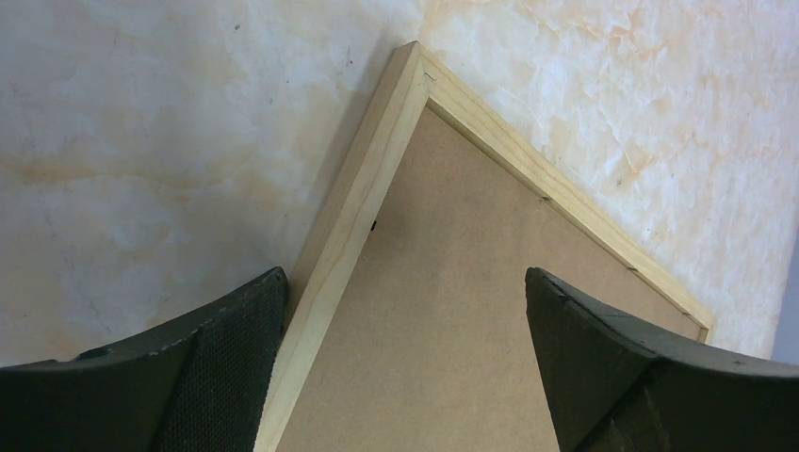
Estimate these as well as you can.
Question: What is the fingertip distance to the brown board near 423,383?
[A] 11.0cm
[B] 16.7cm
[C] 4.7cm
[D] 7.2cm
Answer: D

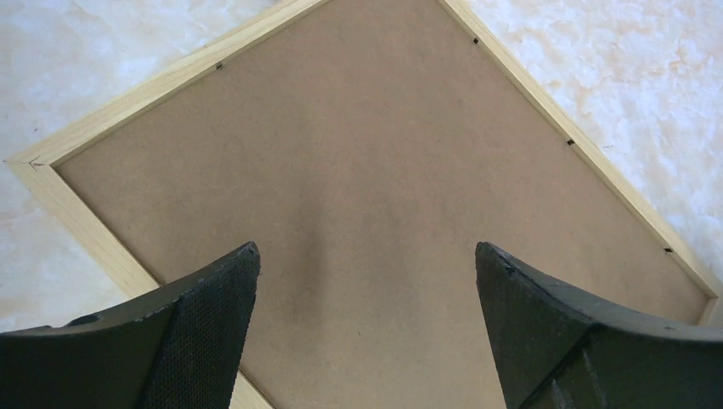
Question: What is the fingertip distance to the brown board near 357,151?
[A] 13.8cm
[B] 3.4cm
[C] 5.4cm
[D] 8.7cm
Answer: A

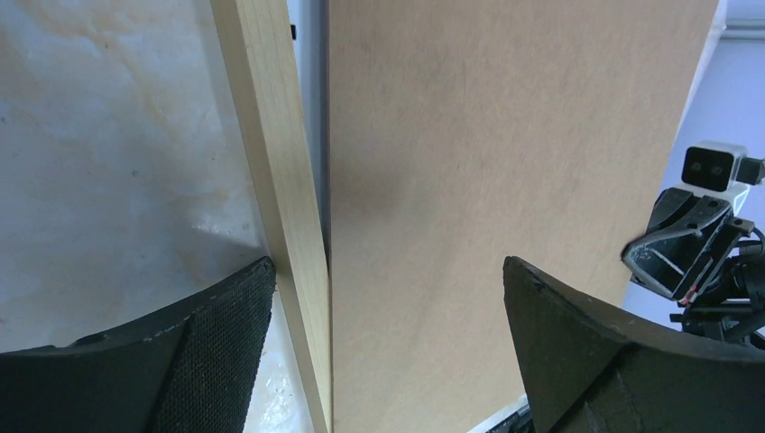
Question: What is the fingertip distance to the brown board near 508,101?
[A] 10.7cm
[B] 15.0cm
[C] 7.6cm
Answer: A

